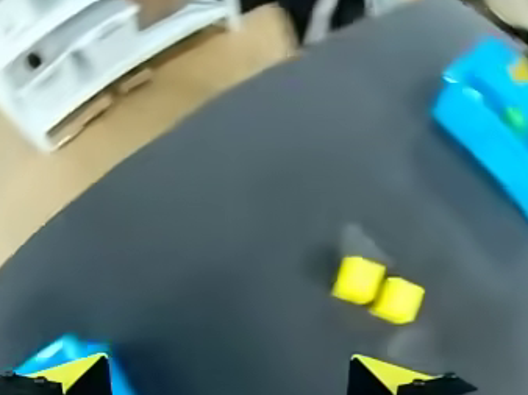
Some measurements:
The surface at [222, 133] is 0 millimeters above the table.
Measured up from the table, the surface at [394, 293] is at 31 millimeters.
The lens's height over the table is 298 millimeters.
